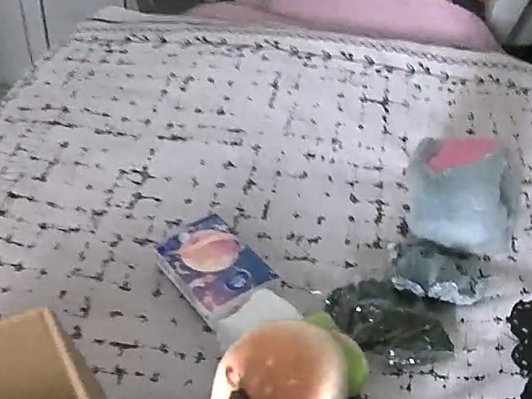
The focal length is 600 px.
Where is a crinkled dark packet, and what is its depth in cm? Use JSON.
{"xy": [387, 323], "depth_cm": 32.9}
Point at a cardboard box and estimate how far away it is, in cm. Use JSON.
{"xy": [11, 385], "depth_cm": 26.5}
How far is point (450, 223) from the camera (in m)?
0.377
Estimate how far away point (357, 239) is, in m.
0.418
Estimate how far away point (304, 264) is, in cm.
40.3
